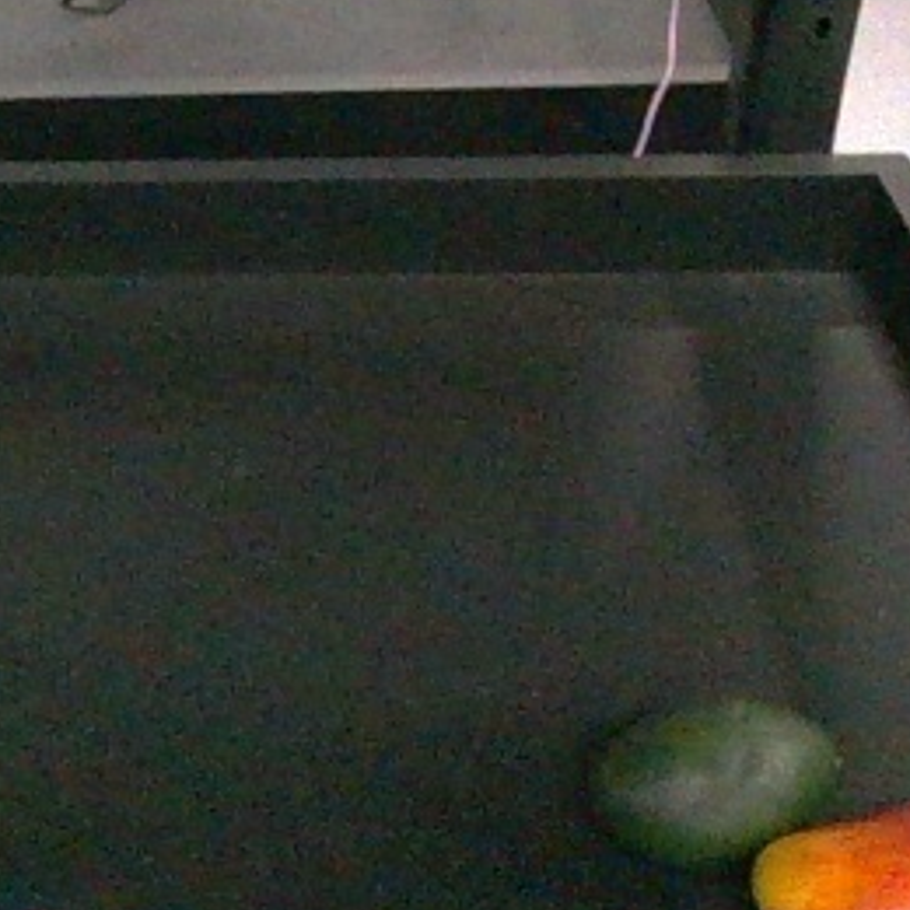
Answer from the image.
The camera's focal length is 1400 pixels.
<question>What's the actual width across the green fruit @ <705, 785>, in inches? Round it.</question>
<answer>roughly 2 inches</answer>
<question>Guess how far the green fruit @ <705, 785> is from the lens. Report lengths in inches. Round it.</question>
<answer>roughly 20 inches</answer>
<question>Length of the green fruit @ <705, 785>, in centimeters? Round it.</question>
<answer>roughly 9 centimeters</answer>
